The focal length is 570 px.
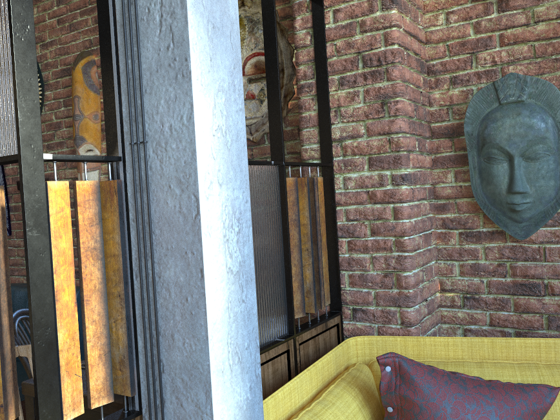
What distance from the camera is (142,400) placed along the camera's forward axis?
1.30 meters

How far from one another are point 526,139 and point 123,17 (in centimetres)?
157

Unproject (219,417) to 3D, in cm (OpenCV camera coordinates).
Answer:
(-13, 44, 121)

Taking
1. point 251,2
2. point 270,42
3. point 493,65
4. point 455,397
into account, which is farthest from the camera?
point 251,2

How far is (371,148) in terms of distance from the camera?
2.20 meters

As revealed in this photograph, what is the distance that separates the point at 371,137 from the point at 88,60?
6.69 feet

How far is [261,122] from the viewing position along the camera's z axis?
9.26 ft

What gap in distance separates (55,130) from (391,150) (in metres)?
2.44

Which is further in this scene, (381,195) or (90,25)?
(90,25)

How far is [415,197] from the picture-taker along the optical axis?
2238mm

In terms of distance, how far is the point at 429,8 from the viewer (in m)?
2.43

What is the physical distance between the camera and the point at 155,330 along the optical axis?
49.8 inches

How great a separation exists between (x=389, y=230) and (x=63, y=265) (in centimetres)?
134

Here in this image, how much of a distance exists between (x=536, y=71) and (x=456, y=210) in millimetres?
612

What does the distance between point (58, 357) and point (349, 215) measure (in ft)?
4.48

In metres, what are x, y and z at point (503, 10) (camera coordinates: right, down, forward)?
(0.87, -0.78, 2.29)

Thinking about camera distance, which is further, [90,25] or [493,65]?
[90,25]

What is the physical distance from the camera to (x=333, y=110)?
2274mm

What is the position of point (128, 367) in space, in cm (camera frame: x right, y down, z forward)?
(-35, 36, 129)

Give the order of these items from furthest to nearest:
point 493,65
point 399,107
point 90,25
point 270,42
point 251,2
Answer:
point 90,25 > point 251,2 > point 493,65 > point 399,107 > point 270,42

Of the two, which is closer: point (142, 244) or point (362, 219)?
point (142, 244)

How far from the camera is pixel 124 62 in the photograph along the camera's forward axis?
4.17 feet

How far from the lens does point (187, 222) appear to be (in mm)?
1204
